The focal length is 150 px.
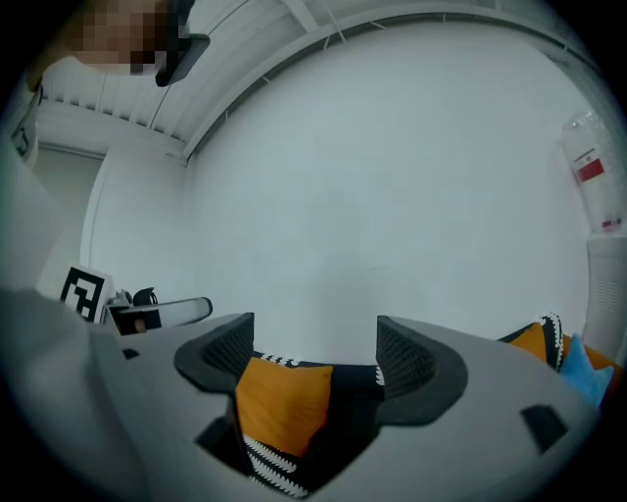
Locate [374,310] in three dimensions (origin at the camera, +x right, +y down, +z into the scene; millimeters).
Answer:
(214, 228, 480)

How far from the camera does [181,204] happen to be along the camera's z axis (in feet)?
4.385

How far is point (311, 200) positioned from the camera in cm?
62.9

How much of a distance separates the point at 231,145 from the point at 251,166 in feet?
1.534

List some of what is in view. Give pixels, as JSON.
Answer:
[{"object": "orange cushion", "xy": [285, 403]}]

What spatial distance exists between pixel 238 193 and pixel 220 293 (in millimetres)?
703

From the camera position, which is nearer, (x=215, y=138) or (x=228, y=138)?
(x=228, y=138)

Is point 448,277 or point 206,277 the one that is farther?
point 206,277

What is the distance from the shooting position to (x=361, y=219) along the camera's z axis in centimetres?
52.4

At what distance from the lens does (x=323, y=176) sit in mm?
606

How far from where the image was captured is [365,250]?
510 millimetres

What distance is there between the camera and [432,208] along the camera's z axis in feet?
1.341

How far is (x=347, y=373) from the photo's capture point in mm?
456

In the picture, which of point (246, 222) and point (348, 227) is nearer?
point (348, 227)

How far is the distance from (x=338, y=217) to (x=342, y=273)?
0.703 feet

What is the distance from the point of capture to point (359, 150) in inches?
21.11

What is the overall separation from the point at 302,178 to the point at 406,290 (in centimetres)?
62.5

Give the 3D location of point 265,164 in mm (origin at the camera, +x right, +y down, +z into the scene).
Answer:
(-291, -482, 791)
